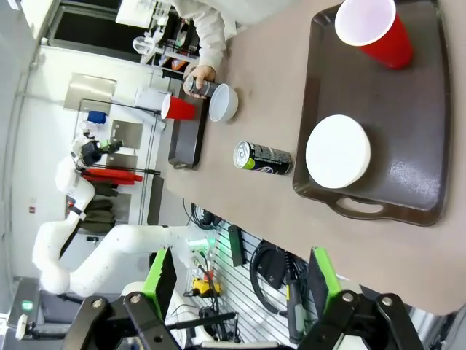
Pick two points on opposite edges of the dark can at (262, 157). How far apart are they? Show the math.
True size ≈ 4.9 cm
Opposite edges: (260, 171), (265, 146)
Apparent size = √((265 − 260)² + (171 − 146)²) = 25 px
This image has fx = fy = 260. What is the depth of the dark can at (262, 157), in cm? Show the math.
Distance from the camera = focal length × true size ÷ apparent size = 260 × 4.9 ÷ 25 = 51.0 cm
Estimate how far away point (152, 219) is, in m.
4.44
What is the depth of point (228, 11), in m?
0.69
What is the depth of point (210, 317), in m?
0.72
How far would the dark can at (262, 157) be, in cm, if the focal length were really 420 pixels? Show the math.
Distance from the camera = focal length × true size ÷ apparent size = 420 × 4.9 ÷ 25 = 82.3 cm
